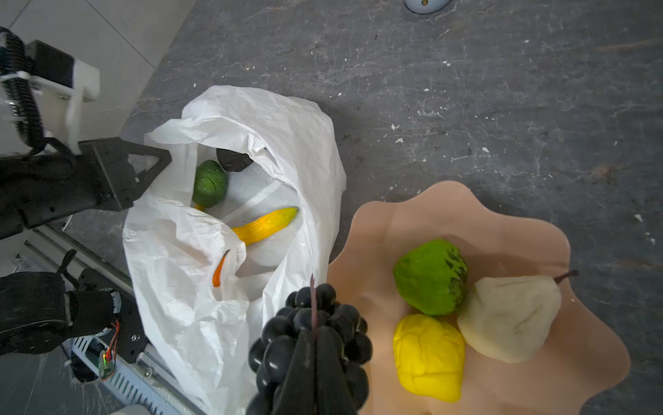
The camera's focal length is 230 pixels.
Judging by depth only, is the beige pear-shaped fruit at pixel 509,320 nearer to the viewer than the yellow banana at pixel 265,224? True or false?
true
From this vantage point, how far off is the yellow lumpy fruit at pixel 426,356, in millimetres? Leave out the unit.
211
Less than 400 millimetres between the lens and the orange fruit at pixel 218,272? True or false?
true
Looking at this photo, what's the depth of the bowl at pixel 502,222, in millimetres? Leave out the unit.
240
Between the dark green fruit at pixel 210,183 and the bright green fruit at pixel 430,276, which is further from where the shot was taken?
dark green fruit
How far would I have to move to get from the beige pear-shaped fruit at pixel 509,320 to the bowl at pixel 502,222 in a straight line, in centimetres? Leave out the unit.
9.1
